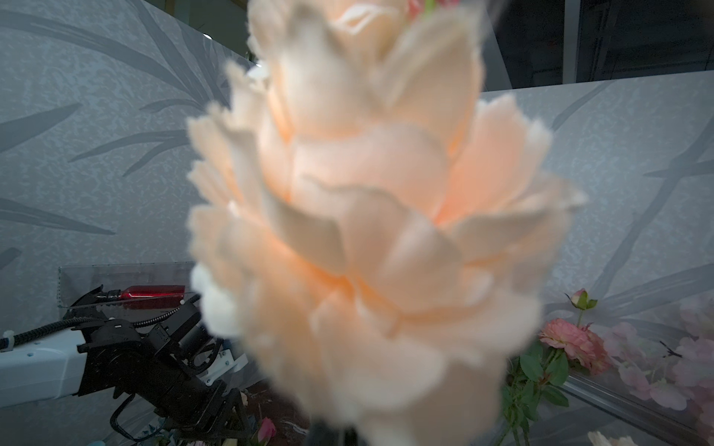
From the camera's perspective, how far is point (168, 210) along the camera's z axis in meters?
0.63

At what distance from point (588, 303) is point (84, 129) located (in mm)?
1001

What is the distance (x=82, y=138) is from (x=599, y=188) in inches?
40.59

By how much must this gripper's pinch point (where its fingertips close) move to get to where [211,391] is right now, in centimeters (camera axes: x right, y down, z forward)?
(-23.0, 20.8, 32.2)

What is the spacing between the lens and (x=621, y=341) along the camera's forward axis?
322 millimetres

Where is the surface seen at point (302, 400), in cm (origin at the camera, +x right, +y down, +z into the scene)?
(-1.2, 4.2, 6.4)

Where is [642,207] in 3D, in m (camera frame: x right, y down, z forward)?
(0.544, -0.031, 0.462)

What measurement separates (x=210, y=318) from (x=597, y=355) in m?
0.59

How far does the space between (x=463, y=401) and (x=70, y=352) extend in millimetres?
422

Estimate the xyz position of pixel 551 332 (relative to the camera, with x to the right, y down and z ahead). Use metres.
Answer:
(0.342, 0.169, 0.421)

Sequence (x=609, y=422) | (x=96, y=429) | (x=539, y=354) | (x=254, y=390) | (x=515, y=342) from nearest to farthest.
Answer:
1. (x=515, y=342)
2. (x=539, y=354)
3. (x=609, y=422)
4. (x=96, y=429)
5. (x=254, y=390)

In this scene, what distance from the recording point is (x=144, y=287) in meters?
0.57

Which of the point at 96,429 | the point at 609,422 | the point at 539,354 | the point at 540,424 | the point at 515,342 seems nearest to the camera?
the point at 515,342

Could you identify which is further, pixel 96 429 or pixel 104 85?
pixel 96 429

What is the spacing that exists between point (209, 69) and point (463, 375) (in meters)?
0.79

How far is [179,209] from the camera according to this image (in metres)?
0.65

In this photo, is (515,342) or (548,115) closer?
(515,342)

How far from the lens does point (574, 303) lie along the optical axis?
0.46 m

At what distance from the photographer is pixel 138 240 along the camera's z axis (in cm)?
59.5

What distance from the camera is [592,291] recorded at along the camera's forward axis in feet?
1.65

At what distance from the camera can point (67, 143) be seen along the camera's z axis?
48.1cm

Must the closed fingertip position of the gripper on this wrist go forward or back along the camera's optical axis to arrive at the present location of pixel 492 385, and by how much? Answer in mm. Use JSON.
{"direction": "back", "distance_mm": 30}

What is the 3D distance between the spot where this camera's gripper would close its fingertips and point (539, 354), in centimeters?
51.8

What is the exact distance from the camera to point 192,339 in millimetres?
404

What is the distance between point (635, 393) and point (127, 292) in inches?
34.25

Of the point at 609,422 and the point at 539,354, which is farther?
the point at 609,422

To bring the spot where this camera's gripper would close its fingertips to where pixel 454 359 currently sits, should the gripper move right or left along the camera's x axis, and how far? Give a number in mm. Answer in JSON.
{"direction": "right", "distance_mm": 26}
